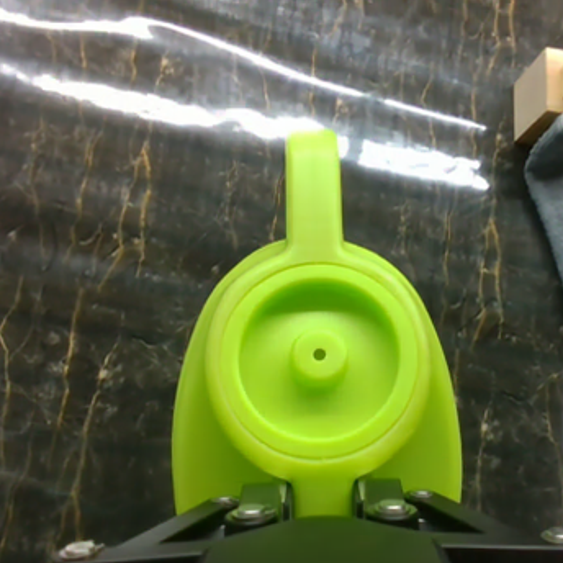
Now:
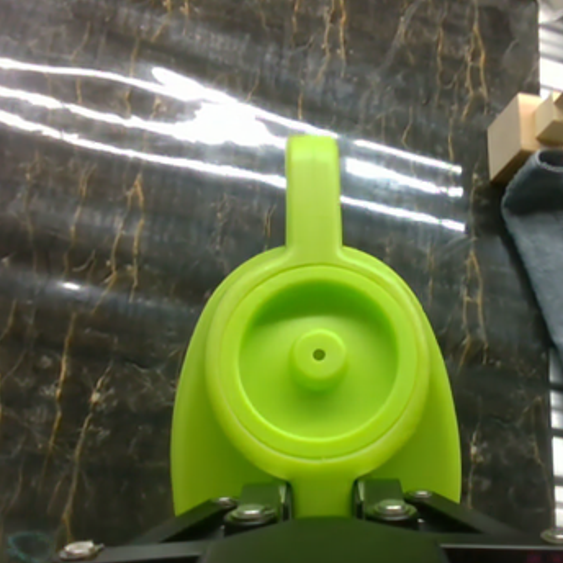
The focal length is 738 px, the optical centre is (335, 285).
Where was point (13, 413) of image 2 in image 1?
[22, 389]
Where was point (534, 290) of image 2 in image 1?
[555, 260]
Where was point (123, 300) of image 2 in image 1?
[130, 274]
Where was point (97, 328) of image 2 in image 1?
[104, 303]
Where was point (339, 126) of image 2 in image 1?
[355, 85]
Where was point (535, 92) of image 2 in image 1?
out of view
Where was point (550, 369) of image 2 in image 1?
out of view
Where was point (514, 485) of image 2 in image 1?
[525, 464]
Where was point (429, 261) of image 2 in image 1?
[446, 230]
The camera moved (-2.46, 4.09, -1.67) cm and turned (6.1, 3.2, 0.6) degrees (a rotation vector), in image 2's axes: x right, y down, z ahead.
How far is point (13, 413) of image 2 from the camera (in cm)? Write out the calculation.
Same point in image 1: (22, 389)
Lens distortion: small
With the camera's turn undone = (22, 389) rotated by (-6.1, -3.2, -0.6) degrees = (-34, 478)
Shift in y = 478 - 413 = 65 px
Pixels from centre = 478 - 285 = 193 px
Depth = (focal length * move down - pixels from centre * move ahead) / shift = (738 * 4.09 - 193 * (-1.67)) / 65 = (3018.42 - (-322.31)) / 65 = 3340.73 / 65 = 51.4 cm
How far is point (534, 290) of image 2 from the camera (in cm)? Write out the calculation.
Same point in image 1: (555, 260)
Lens distortion: small
With the camera's turn undone = (555, 260) rotated by (-6.1, -3.2, -0.6) degrees = (511, 336)
Shift in y = 336 - 290 = 46 px
Pixels from centre = 336 - 285 = 51 px
Depth = (focal length * move down - pixels from centre * move ahead) / shift = (738 * 4.09 - 51 * (-1.67)) / 46 = (3018.42 - (-85.17)) / 46 = 3103.59 / 46 = 67.5 cm
